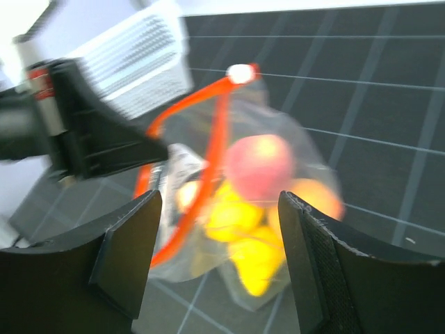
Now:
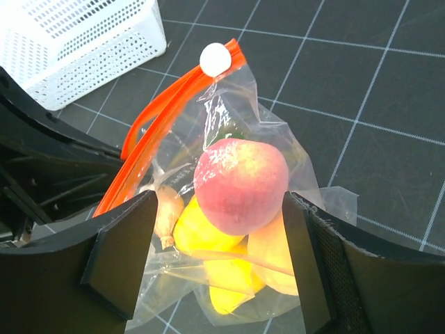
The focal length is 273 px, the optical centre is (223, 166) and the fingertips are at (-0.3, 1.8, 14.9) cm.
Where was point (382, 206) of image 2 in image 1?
[366, 196]
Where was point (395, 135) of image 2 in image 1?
[375, 143]
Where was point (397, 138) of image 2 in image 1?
[376, 145]
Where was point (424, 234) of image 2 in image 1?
[398, 214]
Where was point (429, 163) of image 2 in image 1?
[400, 162]
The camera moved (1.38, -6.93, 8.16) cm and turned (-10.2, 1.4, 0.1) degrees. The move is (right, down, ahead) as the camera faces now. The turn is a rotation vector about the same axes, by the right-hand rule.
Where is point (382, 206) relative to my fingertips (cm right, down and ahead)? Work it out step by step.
In image 1: (366, 196)
Lens distortion: small
Without the rotation = (366, 196) rotated by (10.2, -1.4, -0.1) degrees = (357, 147)
Shift in y = 147 - 206 = -59 px
Pixels from centre = 147 - 166 = -19 px
Depth = (focal length · move down - pixels from centre · move ahead) / shift = (273 · (-6.93) - (-19) · 8.16) / (-59) = (-1891.89 - (-155.04)) / (-59) = -1736.85 / (-59) = 29.4 cm
Right of the camera = (x - centre x) · depth / focal length = (382 - 223) · 29.4 / 273 = 17.1 cm
Down from the camera = (y - centre y) · depth / focal length = (206 - 166) · 29.4 / 273 = 4.3 cm
From the fingertips = (right, down, depth) - fingertips = (17.1, 4.3, 29.4) - (-0.3, 1.8, 14.9) = (17.4, 2.5, 14.5) cm
Between the fingers? no
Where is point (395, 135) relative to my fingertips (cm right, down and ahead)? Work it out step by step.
In image 1: (375, 143)
Lens distortion: small
Without the rotation = (375, 143) rotated by (10.2, -1.4, -0.1) degrees = (371, 93)
Shift in y = 93 - 135 = -42 px
Pixels from centre = 93 - 166 = -73 px
Depth = (focal length · move down - pixels from centre · move ahead) / shift = (273 · (-6.93) - (-73) · 8.16) / (-42) = (-1891.89 - (-595.68)) / (-42) = -1296.21 / (-42) = 30.9 cm
Right of the camera ≈ 19.7 cm
Down from the camera ≈ -3.6 cm
From the fingertips = (right, down, depth) - fingertips = (19.7, -3.6, 30.9) - (-0.3, 1.8, 14.9) = (20.0, -5.4, 16.0) cm
Between the fingers? no
